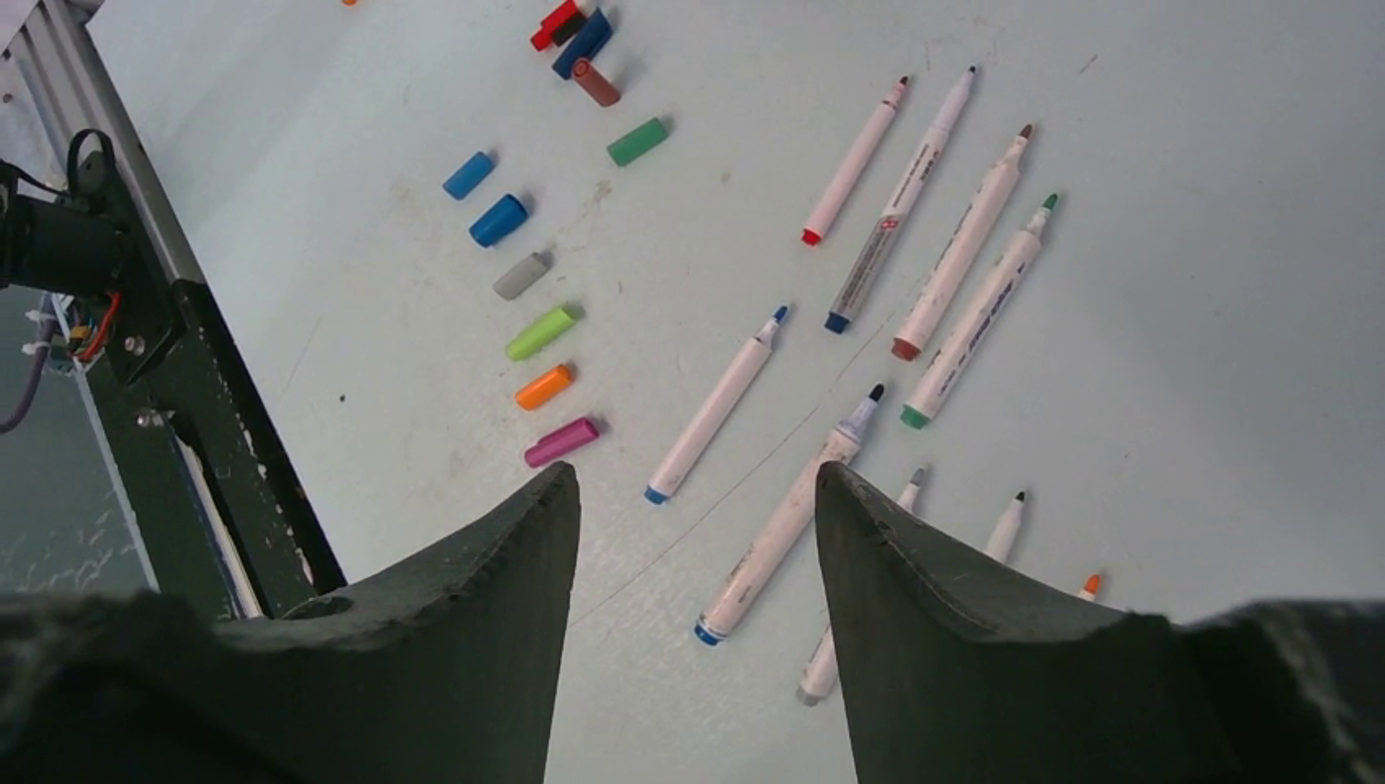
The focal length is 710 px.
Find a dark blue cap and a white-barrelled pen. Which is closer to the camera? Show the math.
Dark blue cap: pixel (507, 216), depth ≈ 38.8 cm
White-barrelled pen: pixel (752, 355), depth ≈ 32.7 cm
Comparison: 32.7 < 38.8
Closer to the camera: white-barrelled pen
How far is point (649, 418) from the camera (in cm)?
35.3
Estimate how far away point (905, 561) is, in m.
0.091
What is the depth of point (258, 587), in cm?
44.2
